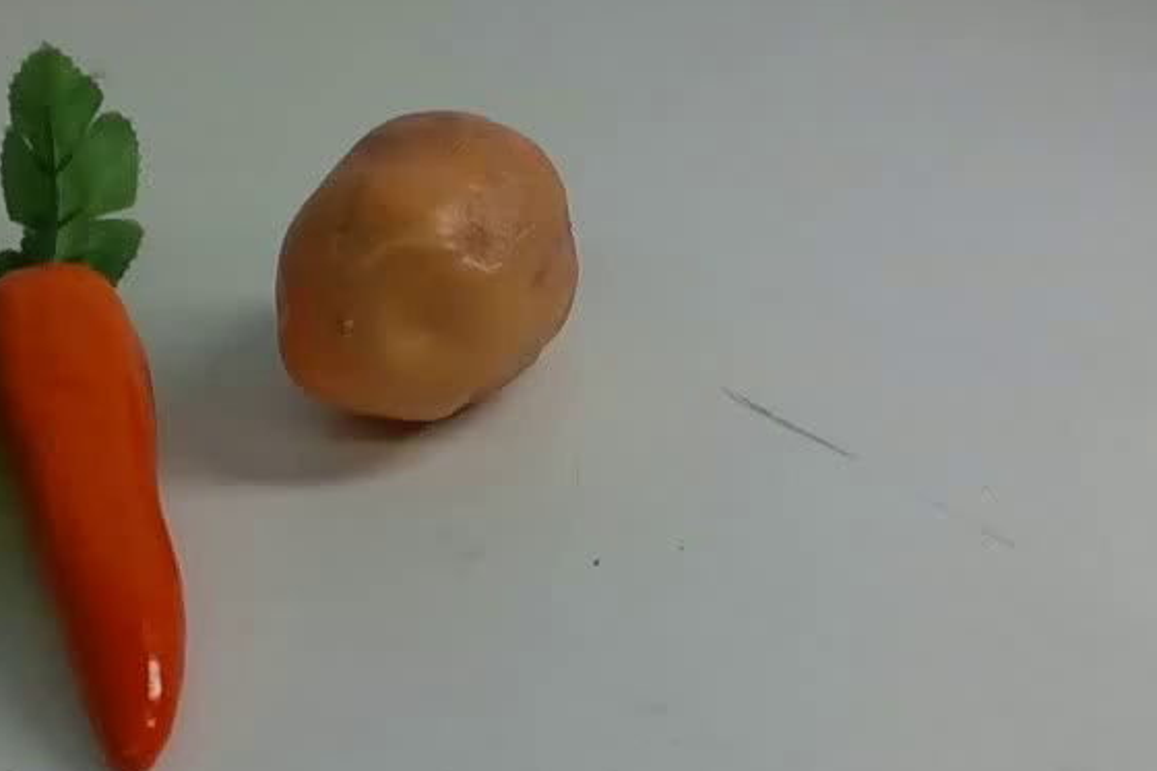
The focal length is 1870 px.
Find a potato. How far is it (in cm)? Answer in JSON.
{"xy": [426, 267], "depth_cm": 41.0}
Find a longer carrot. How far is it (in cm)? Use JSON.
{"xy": [87, 461], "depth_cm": 38.2}
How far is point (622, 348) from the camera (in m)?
0.481
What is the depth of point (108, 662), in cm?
34.9
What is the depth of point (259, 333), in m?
0.482
